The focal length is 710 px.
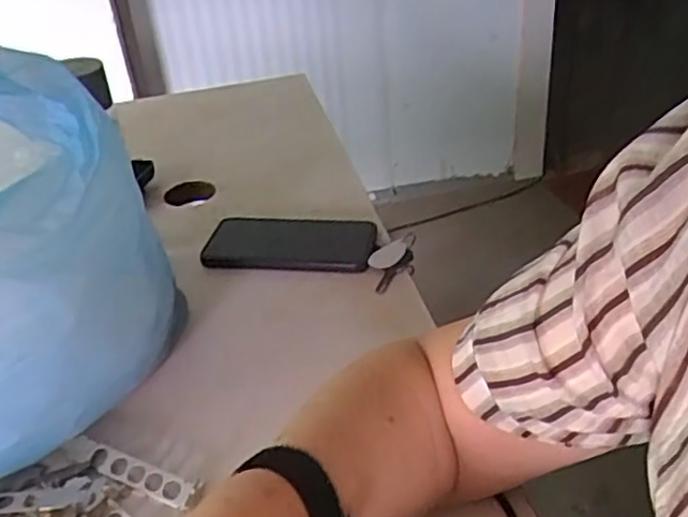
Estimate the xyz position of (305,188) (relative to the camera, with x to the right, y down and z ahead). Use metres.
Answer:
(-0.041, -0.076, 0.768)

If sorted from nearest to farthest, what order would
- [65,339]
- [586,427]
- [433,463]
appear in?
1. [586,427]
2. [433,463]
3. [65,339]

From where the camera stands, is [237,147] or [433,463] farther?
[237,147]

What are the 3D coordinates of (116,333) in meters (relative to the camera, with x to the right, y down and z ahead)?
(-0.149, 0.049, 0.466)

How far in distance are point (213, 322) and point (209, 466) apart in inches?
5.84

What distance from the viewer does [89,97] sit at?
19.19 inches

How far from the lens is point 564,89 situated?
6.218ft

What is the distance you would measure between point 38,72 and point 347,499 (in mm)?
345

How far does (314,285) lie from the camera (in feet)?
2.10

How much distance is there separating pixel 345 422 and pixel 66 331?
0.581 ft

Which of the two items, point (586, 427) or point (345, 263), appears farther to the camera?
point (345, 263)

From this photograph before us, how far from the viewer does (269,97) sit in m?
0.96

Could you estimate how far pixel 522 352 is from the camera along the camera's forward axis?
0.34 m

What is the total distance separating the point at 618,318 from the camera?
30.7cm

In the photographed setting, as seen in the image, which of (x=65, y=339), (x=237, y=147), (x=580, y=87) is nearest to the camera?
(x=65, y=339)

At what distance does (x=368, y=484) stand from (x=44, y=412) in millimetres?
224

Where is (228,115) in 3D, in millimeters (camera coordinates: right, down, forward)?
(-150, -186, 925)

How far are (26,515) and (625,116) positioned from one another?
194.5cm

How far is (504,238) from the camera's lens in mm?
1920

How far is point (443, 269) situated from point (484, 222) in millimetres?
192

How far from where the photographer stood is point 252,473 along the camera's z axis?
304mm

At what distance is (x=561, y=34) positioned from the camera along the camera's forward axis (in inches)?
71.53
